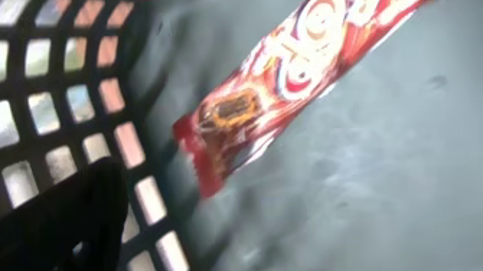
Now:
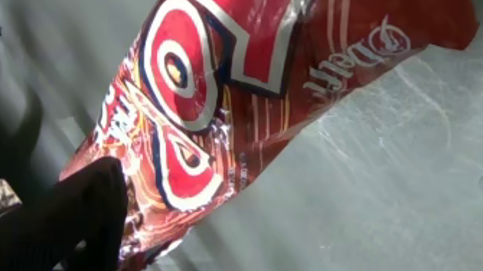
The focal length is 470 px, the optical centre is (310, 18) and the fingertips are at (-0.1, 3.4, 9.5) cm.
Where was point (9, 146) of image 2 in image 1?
[134, 105]
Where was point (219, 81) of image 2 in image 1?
[342, 20]
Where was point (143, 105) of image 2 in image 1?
[282, 46]
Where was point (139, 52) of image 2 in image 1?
[294, 18]
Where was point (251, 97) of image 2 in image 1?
[354, 26]
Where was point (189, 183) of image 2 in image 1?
[299, 86]
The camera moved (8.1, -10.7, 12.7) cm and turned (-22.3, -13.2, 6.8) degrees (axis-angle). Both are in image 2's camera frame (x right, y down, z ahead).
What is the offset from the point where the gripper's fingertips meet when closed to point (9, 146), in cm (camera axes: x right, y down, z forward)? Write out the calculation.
Match in image 1: (134, 105)
Lens distortion: small
Corrected for the turn = (134, 105) rotated by (22.3, 13.2, -6.8) degrees = (251, -67)
Parallax in x = 251 − 9 = 242 px
Pixels from centre = 251 − 310 = -59 px
Depth = (focal length × move right − pixels from centre × move ahead) ÷ parallax = (470 × 8.1 − (-59) × 12.7) ÷ 242 = (3807 − (-749.3)) ÷ 242 = 4556.3 ÷ 242 = 18.8 cm
Right of the camera ≈ -12.2 cm
Down from the camera ≈ 5.2 cm
From the fingertips = (right, down, depth) − fingertips = (-12.2, 5.2, 18.8) − (-0.1, 3.4, 9.5) = (-12.1, 1.8, 9.3) cm
Would the fingertips close on that exact spot? no
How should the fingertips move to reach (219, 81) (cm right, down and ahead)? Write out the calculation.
Match in image 1: (342, 20)
Lens distortion: small
Corrected for the turn = (342, 20) rotated by (22.3, 13.2, -6.8) degrees = (451, -189)
Parallax in y = -189 − 81 = -270 px
Pixels from centre = -189 − 18 = -207 px
Depth = (focal length × move down − pixels from centre × move ahead) ÷ parallax = (470 × (-10.7) − (-207) × 12.7) ÷ (-270) = (-5029 − (-2628.9)) ÷ (-270) = -2400.1 ÷ (-270) = 8.9 cm
Right of the camera = (x − centre x) × depth ÷ focal length = (219 − 310) × 8.9 ÷ 470 = -1.7 cm
Down from the camera = (y − centre y) × depth ÷ focal length = (81 − 18) × 8.9 ÷ 470 = 1.2 cm
From the fingertips = (right, down, depth) − fingertips = (-1.7, 1.2, 8.9) − (-0.1, 3.4, 9.5) = (-1.6, -2.2, -0.6) cm
Would the fingertips close on that exact spot? no
